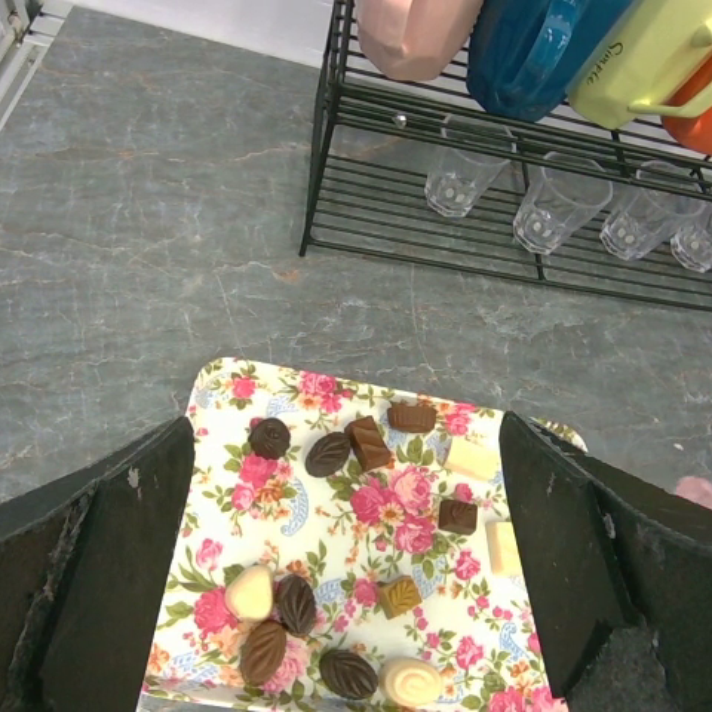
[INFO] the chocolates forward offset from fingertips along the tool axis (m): 0.123
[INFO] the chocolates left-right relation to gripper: left
